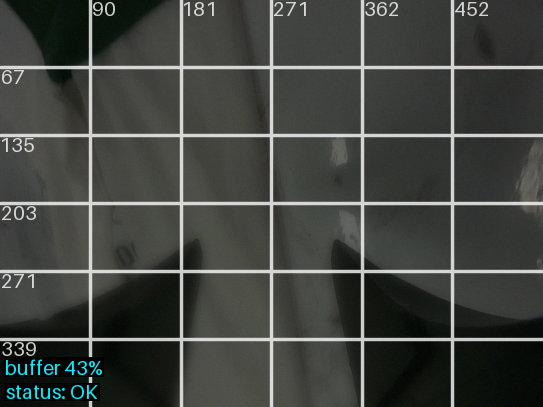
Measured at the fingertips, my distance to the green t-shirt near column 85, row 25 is 18.4 cm.
